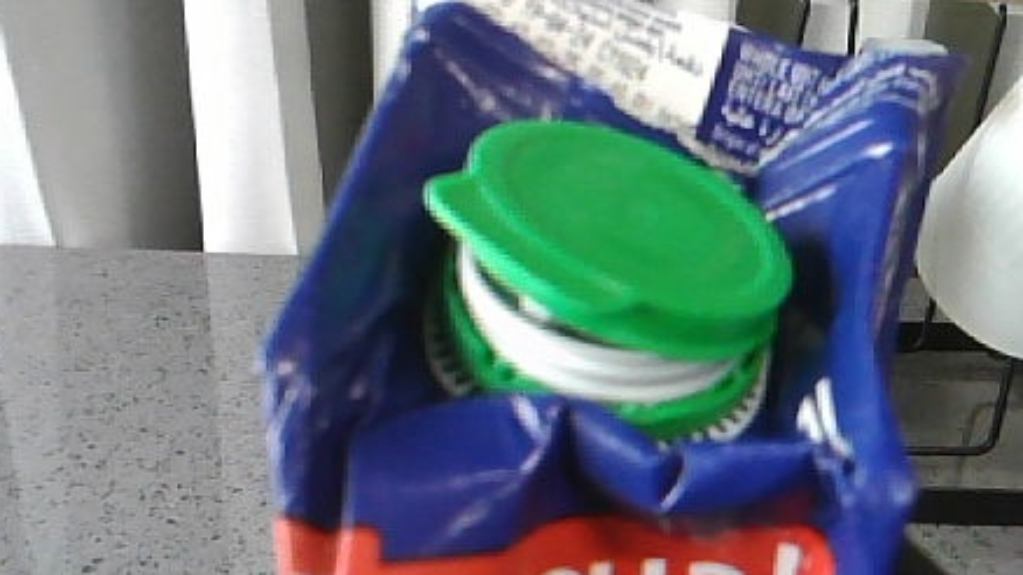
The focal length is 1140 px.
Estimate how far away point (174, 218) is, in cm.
57.3
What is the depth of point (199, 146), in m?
0.531
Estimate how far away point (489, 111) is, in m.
0.100
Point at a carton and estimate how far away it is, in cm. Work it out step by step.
Position in the image: (596, 543)
Edges: (270, 422), (912, 481)
Size in the image = √((912 − 270)² + (481 − 422)²) = 645 px
Real size ≈ 4.2 cm
Depth = focal length × real size / size in the image = 1140 × 4.2 / 645 = 7.4 cm
